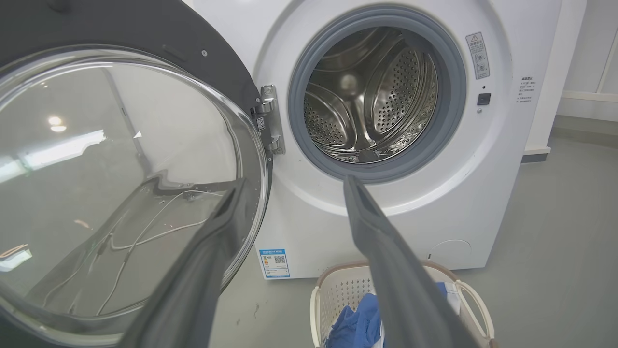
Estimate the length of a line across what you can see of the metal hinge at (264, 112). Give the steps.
Actual size ≈ 12.3 cm
Endpoints: (261, 87), (271, 151)
Size in the image = sqrt((271 - 261)^2 + (151 - 87)^2) = 65 px
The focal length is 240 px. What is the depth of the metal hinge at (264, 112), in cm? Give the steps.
Depth = focal length * actual size / size in the image = 240 * 12.3 / 65 = 45.4 cm
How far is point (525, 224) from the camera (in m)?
0.768
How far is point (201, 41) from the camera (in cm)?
30.1
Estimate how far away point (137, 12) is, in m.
0.240
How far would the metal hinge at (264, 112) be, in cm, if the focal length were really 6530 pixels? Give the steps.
Depth = focal length * actual size / size in the image = 6530 * 12.3 / 65 = 1235.7 cm
